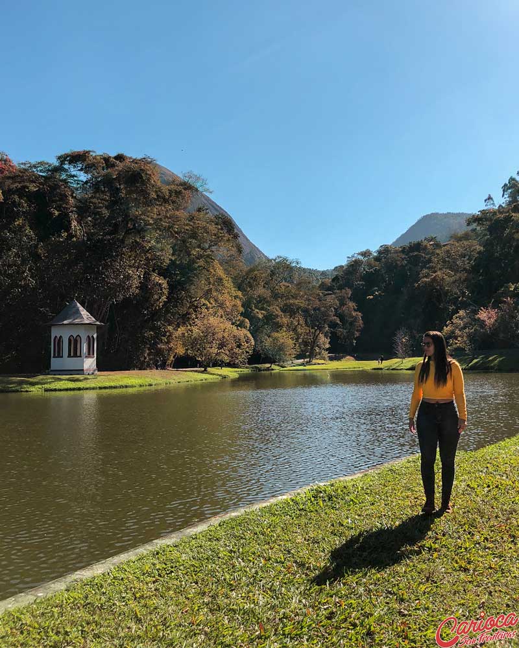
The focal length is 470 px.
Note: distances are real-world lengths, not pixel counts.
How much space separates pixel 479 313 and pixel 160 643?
52.0m

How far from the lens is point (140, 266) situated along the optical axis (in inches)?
1406

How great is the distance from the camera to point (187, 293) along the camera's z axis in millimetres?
39625

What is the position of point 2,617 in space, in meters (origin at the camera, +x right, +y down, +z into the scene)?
(-1.82, 2.08, 3.34)

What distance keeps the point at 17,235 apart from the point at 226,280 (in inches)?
835

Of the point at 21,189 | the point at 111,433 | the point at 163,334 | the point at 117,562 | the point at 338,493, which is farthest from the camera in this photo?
the point at 163,334

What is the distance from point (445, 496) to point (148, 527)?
3.45 meters

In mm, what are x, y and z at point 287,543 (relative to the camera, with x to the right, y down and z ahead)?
(263, 2045, 4391)

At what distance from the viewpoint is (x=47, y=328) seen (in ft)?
109

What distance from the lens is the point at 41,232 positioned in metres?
33.3

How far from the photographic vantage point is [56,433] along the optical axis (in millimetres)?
12359

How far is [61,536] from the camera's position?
550cm

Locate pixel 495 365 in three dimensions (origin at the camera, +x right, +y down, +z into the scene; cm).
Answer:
(2059, 360, 4116)

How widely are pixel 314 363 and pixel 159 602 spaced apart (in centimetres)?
6470

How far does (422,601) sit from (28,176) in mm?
36313

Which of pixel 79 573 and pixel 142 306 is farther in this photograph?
pixel 142 306

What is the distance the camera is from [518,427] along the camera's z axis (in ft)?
39.0

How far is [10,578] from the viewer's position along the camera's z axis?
14.7 feet

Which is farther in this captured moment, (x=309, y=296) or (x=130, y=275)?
(x=309, y=296)

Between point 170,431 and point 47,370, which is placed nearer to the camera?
point 170,431

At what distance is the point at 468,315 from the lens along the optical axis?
169 ft

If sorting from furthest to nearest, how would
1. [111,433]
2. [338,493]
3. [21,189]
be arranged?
1. [21,189]
2. [111,433]
3. [338,493]

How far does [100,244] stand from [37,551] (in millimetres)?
31223
